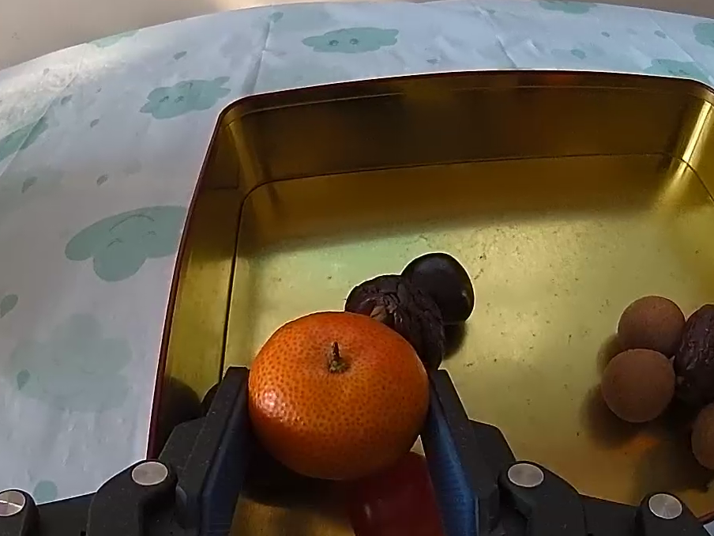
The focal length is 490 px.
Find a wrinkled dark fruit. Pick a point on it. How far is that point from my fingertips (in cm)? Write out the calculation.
Where the fingertips would meet: pixel (334, 381), depth ≈ 13.1 cm
Wrinkled dark fruit: pixel (396, 303), depth ≈ 13.9 cm
Ahead = object depth − fingertip depth = 13.9 − 13.1 = 0.8 cm
Right of the fingertips ≈ 1.8 cm
Down from the fingertips ≈ -2.1 cm
Total distance = √(ahead² + right² + down²) = √(0.8² + 1.8² + (-2.1)²) = 2.9 cm
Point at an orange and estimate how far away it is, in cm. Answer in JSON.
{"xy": [339, 388], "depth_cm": 9.6}
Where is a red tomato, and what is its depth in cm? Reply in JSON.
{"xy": [392, 506], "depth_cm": 10.8}
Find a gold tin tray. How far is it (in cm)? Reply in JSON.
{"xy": [580, 195], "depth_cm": 20.4}
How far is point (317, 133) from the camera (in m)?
0.21
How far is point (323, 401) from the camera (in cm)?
9.6
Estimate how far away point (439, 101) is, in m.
0.20
